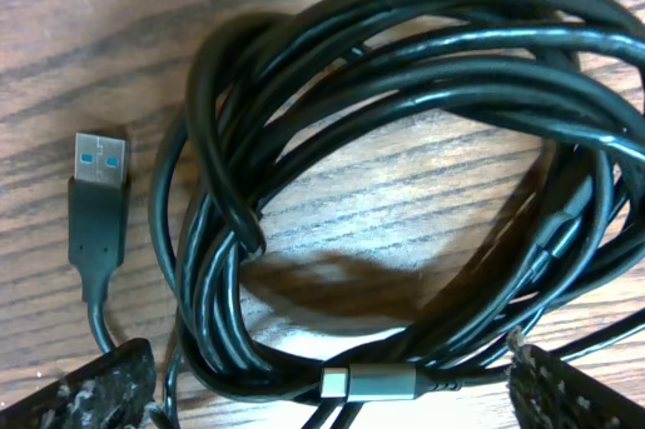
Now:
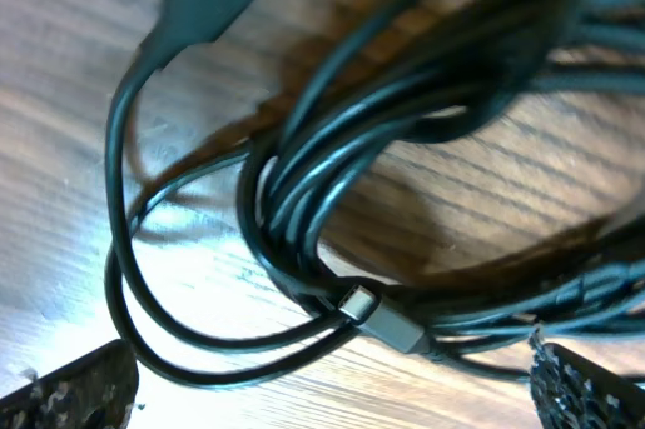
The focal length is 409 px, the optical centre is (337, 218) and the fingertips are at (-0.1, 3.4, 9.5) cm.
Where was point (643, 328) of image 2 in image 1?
[626, 253]
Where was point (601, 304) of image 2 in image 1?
[575, 251]
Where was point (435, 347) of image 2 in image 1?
[441, 378]
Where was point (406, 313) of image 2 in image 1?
[392, 366]
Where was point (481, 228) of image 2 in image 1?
[430, 247]
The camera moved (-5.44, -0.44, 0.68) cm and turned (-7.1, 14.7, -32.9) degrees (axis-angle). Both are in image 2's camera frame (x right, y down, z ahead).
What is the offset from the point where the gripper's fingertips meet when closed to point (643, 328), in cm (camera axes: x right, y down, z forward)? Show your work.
Match in image 1: (626, 253)
Lens distortion: small
Corrected for the turn = (626, 253) rotated by (7.1, -14.7, 32.9) degrees = (450, 307)
Disparity in x = 450 - 643 = -193 px
Pixels from centre = 450 - 337 = 113 px
Depth = (focal length * move right - pixels from centre * move ahead) / disparity = (409 * (-5.44) - 113 * 0.68) / (-193) = (-2224.96 - 76.84) / (-193) = -2301.8 / (-193) = 11.9 cm
Right of the camera = (x - centre x) * depth / focal length = (643 - 337) * 11.9 / 409 = 8.9 cm
Down from the camera = (y - centre y) * depth / focal length = (328 - 218) * 11.9 / 409 = 3.2 cm
Offset = (right, down, depth) - fingertips = (8.9, 3.2, 11.9) - (-0.1, 3.4, 9.5) = (9.0, -0.2, 2.4) cm
Would closing now pinch that exact spot? no
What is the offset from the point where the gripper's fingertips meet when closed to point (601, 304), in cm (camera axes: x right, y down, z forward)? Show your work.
Match in image 1: (575, 251)
Lens distortion: small
Corrected for the turn = (575, 251) rotated by (7.1, -14.7, 32.9) degrees = (418, 285)
Disparity in x = 418 - 601 = -183 px
Pixels from centre = 418 - 337 = 81 px
Depth = (focal length * move right - pixels from centre * move ahead) / disparity = (409 * (-5.44) - 81 * 0.68) / (-183) = (-2224.96 - 55.08) / (-183) = -2280.04 / (-183) = 12.5 cm
Right of the camera = (x - centre x) * depth / focal length = (601 - 337) * 12.5 / 409 = 8.1 cm
Down from the camera = (y - centre y) * depth / focal length = (304 - 218) * 12.5 / 409 = 2.6 cm
Offset = (right, down, depth) - fingertips = (8.1, 2.6, 12.5) - (-0.1, 3.4, 9.5) = (8.2, -0.8, 3.0) cm
Would closing now pinch that exact spot? no
